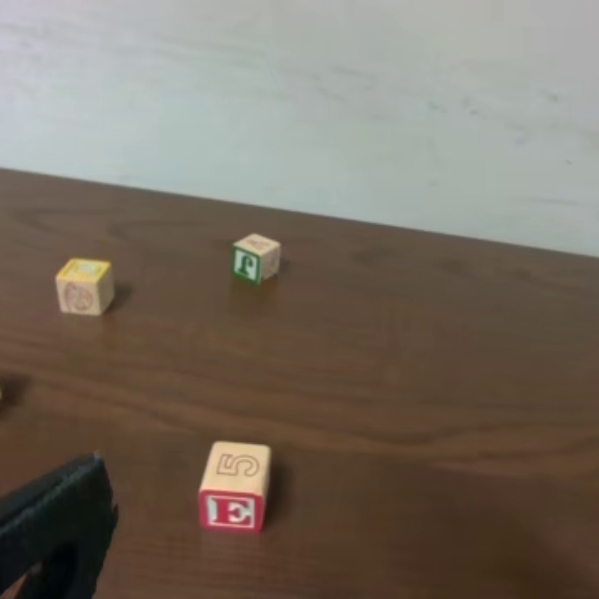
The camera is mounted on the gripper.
Measured from the fingertips, the block at pixel 232,498 is 0.18 m away.
